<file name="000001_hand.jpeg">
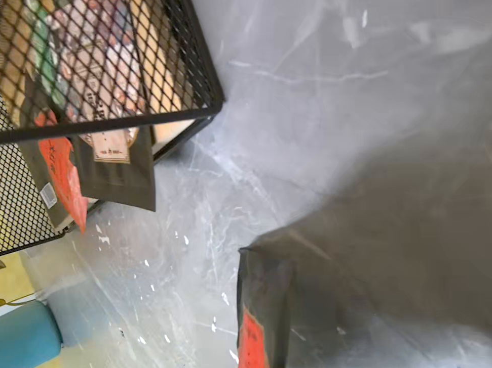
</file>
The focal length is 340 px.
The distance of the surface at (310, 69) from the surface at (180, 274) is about 0.136 m.
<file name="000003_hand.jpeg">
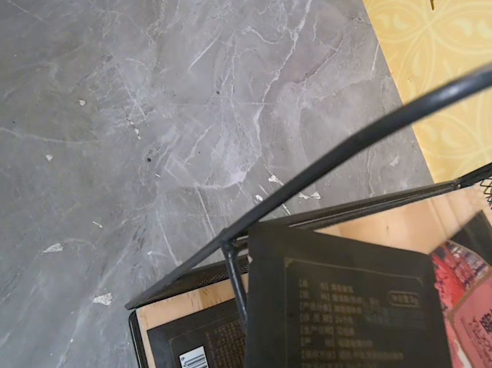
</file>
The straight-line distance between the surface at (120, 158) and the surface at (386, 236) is 0.209 m.
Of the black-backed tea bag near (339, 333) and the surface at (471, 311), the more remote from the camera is the surface at (471, 311).
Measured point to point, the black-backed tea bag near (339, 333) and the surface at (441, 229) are 0.084 m apart.
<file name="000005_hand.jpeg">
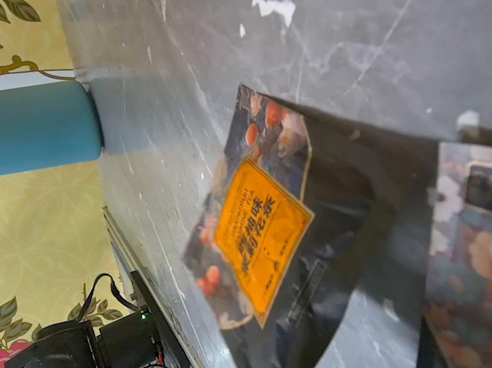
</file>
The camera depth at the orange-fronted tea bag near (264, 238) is 0.095 m.
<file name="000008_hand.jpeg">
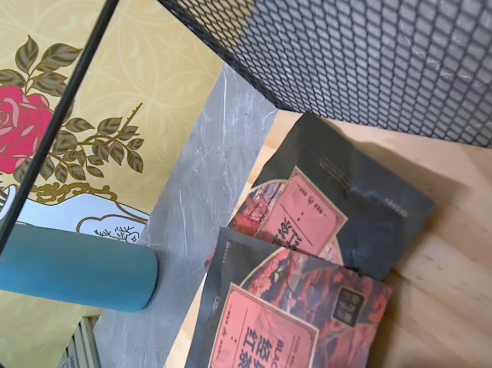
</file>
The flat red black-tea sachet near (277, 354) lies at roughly 0.113 m from the camera.
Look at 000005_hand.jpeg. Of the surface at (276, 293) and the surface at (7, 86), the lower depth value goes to the surface at (276, 293).
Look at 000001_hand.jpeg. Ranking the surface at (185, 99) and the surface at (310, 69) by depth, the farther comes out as the surface at (185, 99).
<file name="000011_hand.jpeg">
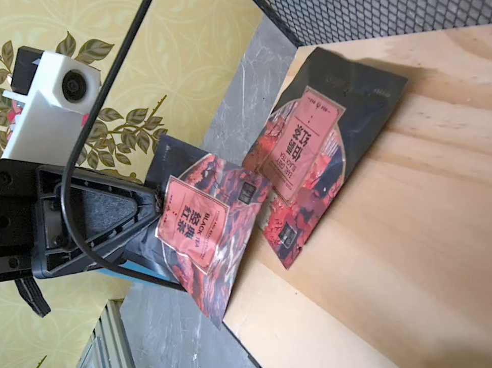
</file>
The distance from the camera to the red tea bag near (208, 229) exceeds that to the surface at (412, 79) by 0.042 m.
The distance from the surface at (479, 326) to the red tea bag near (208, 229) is 0.123 m.
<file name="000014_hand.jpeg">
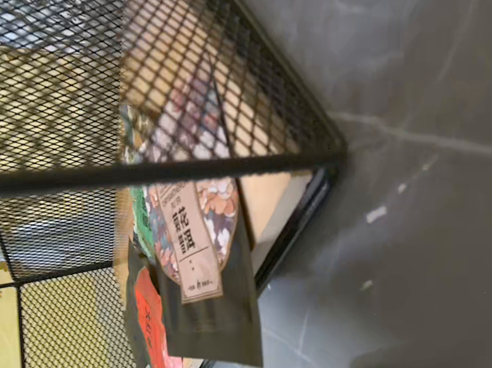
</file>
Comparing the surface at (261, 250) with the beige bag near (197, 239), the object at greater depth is the beige bag near (197, 239).
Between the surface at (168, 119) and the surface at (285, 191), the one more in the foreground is the surface at (285, 191).
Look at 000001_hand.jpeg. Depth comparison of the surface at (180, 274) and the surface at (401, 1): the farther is the surface at (180, 274).
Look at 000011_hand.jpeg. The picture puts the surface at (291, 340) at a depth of 0.134 m.
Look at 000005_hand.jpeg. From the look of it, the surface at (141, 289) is 0.455 m from the camera.
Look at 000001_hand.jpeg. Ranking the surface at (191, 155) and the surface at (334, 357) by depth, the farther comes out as the surface at (191, 155).
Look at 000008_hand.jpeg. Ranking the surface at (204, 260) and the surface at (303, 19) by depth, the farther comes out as the surface at (204, 260).
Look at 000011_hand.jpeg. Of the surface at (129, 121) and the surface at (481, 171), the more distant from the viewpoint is the surface at (129, 121).
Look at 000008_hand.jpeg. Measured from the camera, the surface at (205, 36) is 0.149 m away.
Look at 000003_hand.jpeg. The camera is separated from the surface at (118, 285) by 0.235 m.
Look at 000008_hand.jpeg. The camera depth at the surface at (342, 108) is 0.131 m.
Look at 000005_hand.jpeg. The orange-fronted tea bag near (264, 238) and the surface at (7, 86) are 0.611 m apart.
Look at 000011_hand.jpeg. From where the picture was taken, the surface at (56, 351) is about 0.718 m away.
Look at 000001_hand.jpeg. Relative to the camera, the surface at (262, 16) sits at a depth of 0.111 m.
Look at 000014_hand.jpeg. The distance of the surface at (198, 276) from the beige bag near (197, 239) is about 0.013 m.
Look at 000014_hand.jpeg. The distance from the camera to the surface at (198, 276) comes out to 0.122 m.
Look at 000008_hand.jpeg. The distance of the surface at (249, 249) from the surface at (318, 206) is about 0.035 m.
